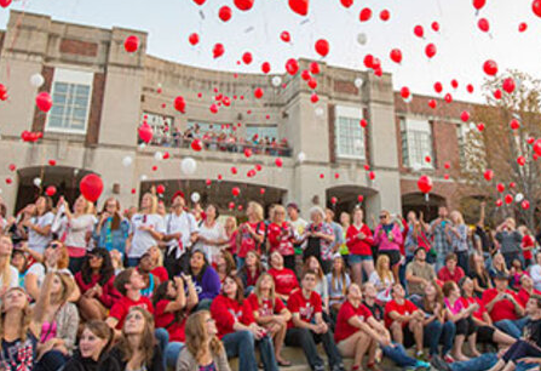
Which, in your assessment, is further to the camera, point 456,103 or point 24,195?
point 456,103

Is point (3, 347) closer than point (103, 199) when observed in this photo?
Yes

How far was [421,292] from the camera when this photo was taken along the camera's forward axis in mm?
8999

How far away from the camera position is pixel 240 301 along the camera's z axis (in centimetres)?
645

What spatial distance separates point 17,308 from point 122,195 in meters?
14.1

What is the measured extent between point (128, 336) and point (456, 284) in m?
6.25

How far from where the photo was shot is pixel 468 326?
7.76m

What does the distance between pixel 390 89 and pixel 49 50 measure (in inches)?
567

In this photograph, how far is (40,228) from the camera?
25.6 feet

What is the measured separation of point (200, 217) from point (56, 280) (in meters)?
5.21

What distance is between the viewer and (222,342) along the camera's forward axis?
5.67 m

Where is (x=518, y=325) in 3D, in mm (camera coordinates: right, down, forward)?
(4292, 2426, 8137)

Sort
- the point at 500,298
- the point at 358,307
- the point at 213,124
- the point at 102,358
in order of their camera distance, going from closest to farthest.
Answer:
the point at 102,358
the point at 358,307
the point at 500,298
the point at 213,124

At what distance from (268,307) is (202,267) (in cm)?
114

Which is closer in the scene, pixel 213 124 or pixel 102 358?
pixel 102 358

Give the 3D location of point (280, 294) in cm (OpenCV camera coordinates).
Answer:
(17, 163, 754)

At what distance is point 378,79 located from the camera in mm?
22615

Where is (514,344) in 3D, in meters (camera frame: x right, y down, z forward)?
(3.14, 2.05, 6.05)

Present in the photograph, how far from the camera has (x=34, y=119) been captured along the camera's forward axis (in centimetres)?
1876

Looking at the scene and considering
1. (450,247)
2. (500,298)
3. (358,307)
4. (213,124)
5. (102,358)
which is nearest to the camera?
(102,358)

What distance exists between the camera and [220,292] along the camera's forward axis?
6.92m

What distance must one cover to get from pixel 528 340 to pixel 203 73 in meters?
18.3

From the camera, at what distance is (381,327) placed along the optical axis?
23.3 ft
